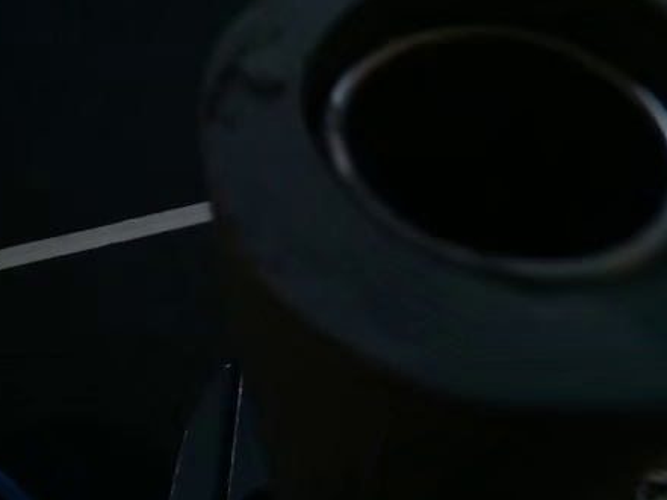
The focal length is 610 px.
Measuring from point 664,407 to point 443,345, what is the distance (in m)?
0.019

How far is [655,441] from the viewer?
0.189ft

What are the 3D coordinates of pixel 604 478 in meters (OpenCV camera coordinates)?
(0.026, 0.022, 0.064)

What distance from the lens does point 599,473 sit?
0.204 feet

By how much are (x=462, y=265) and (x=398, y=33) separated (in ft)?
0.089

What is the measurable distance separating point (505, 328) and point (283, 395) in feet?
0.073

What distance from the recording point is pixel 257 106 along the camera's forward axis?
0.182 feet

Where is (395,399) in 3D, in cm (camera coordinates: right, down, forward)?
(0.5, 1.3, 5.3)

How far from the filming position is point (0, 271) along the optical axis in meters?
0.790

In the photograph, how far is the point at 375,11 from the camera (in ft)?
0.205

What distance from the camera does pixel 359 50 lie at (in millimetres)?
64

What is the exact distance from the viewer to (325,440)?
6.3cm

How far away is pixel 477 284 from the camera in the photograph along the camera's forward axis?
5.5 centimetres

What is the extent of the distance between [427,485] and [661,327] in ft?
0.090

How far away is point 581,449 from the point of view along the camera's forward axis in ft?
0.187

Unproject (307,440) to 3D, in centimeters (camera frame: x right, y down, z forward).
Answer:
(-0.3, 2.0, 6.5)
